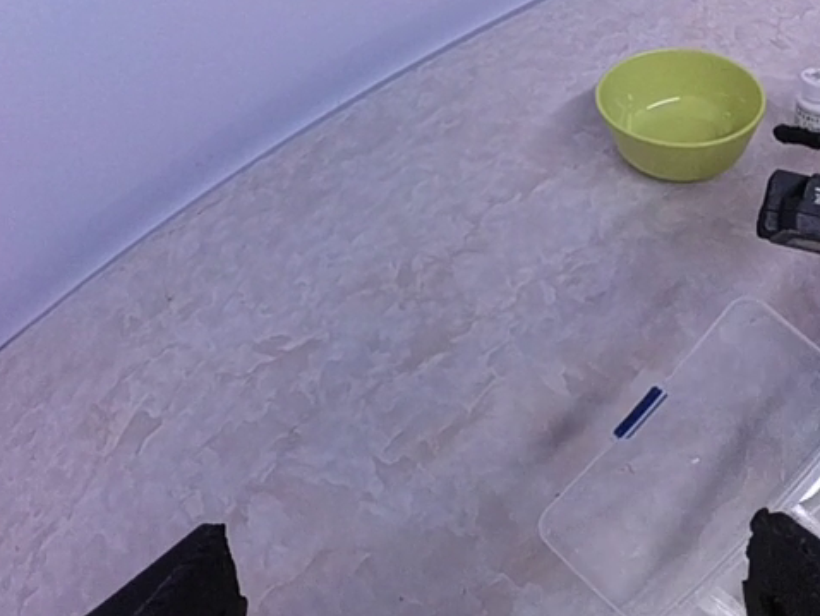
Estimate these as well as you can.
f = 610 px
1. Starting a slow downward pan at the top of the picture, which would a viewer see before the other: the lid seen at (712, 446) or the small white bottle seen at (815, 103)?
A. the lid
B. the small white bottle
B.
2. Suppose you stand behind the camera facing the same way. Which shoulder, left or right, is the lid closer to?
A. left
B. right
B.
